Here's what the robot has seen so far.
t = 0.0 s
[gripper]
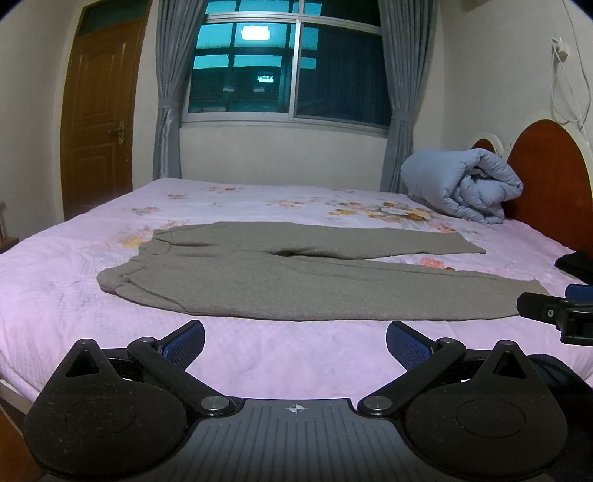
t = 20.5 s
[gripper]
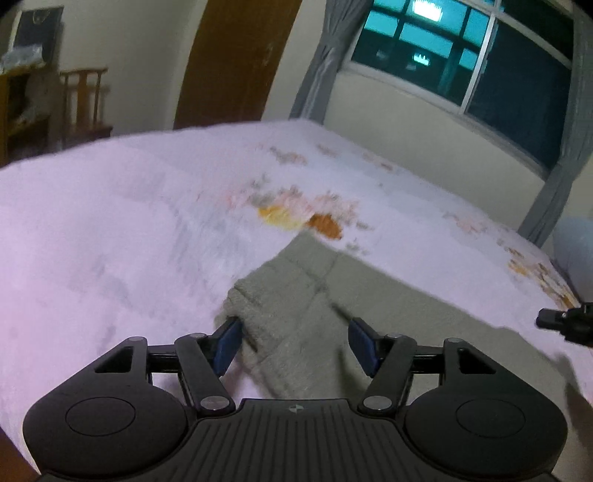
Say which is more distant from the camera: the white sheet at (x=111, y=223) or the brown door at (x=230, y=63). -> the brown door
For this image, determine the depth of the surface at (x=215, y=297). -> 218 mm
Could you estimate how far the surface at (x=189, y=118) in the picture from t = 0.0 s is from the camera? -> 1828 mm
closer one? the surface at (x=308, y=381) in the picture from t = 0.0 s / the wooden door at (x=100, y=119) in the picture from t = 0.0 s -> the surface at (x=308, y=381) in the picture from t = 0.0 s
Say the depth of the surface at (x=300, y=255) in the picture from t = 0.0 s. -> 549 mm
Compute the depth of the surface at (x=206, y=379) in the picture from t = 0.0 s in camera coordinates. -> 237 mm
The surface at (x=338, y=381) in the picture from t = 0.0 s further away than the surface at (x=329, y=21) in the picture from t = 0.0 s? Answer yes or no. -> no
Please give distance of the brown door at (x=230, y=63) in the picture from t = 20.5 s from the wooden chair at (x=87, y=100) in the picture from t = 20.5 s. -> 1082 mm
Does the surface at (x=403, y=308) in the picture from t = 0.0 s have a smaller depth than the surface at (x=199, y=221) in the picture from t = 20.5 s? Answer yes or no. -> no
